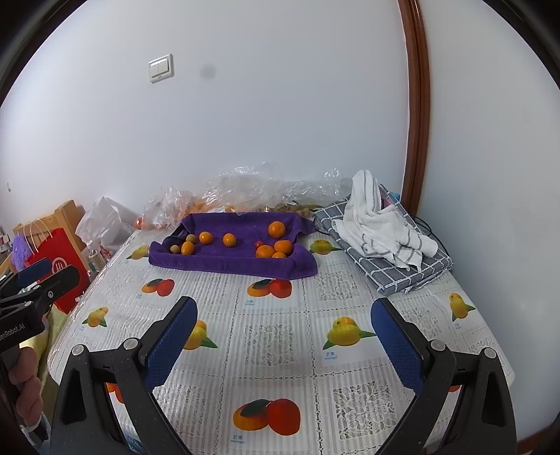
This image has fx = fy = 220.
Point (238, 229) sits 0.579 m from the camera.
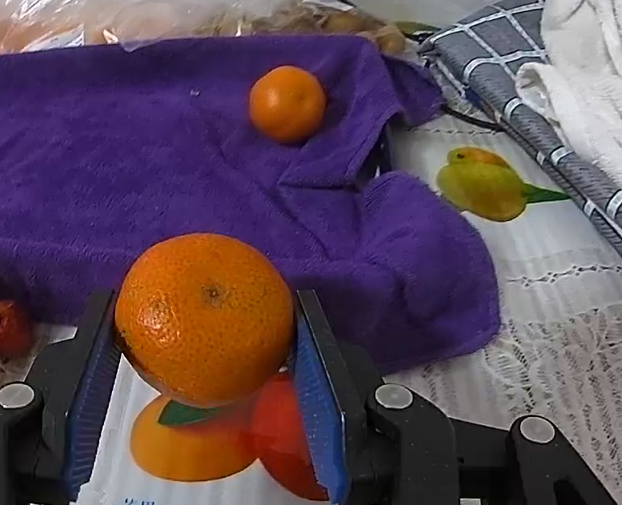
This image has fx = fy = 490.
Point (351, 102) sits 0.280 m from the camera.
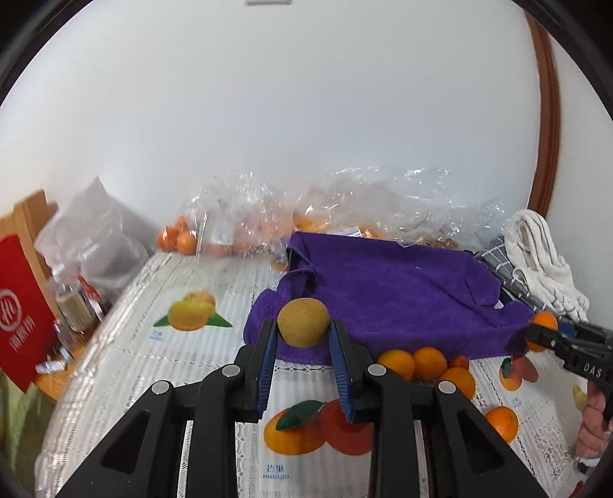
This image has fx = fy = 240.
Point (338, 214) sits 0.392 m from the camera.
